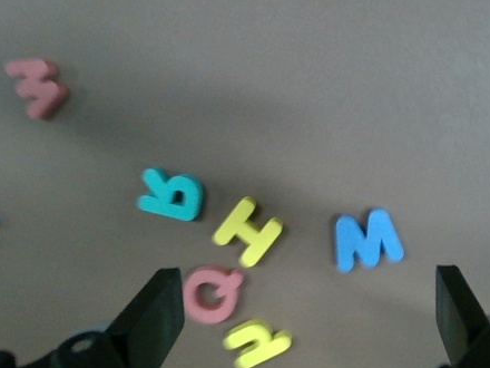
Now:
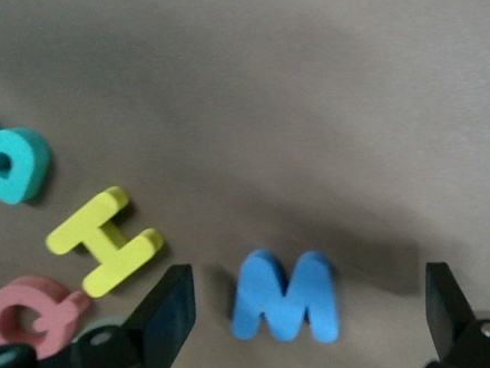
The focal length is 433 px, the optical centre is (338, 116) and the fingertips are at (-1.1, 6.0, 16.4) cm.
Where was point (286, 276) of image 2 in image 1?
[364, 226]
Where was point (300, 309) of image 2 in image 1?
[377, 244]
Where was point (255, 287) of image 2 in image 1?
[347, 236]
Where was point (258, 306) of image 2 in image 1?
[352, 247]
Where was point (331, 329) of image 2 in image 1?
[399, 252]
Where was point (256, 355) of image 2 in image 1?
[355, 282]
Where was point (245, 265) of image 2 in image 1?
[338, 225]
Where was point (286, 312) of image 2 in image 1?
[369, 248]
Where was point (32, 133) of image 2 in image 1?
[191, 175]
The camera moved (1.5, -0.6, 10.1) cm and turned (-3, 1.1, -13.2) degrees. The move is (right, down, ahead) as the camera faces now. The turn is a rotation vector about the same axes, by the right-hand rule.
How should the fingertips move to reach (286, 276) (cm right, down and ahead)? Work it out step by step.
In image 1: (364, 226)
Lens distortion: small
With the camera's turn undone = (364, 226) rotated by (3, -1.1, 13.2) degrees = (333, 204)
Shift in y = 204 − 276 = -72 px
Pixels from centre = 204 − 116 = 88 px
Depth = (focal length × move down − pixels from centre × move ahead) / shift = (433 × (-0.6) − 88 × 10.1) / (-72) = (-259.8 − 888.8) / (-72) = -1148.6 / (-72) = 16.0 cm
Right of the camera = (x − centre x) × depth / focal length = (286 − 338) × 16.0 / 433 = -1.9 cm
Down from the camera = (y − centre y) × depth / focal length = (276 − 116) × 16.0 / 433 = 5.9 cm
Offset = (right, down, depth) − fingertips = (-1.9, 5.9, 16.0) − (-1.1, 6.0, 16.4) = (-0.8, -0.1, -0.4) cm
Is that point where the fingertips would close? yes
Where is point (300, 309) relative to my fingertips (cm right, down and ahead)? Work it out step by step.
In image 1: (377, 244)
Lens distortion: small
With the camera's turn undone = (377, 244) rotated by (3, -1.1, 13.2) degrees = (341, 224)
Shift in y = 224 − 309 = -85 px
Pixels from centre = 224 − 116 = 108 px
Depth = (focal length × move down − pixels from centre × move ahead) / shift = (433 × (-0.6) − 108 × 10.1) / (-85) = (-259.8 − 1090.8) / (-85) = -1350.6 / (-85) = 15.9 cm
Right of the camera = (x − centre x) × depth / focal length = (300 − 338) × 15.9 / 433 = -1.4 cm
Down from the camera = (y − centre y) × depth / focal length = (309 − 116) × 15.9 / 433 = 7.1 cm
Offset = (right, down, depth) − fingertips = (-1.4, 7.1, 15.9) − (-1.1, 6.0, 16.4) = (-0.3, 1.1, -0.5) cm
Is that point where the fingertips would close? maybe
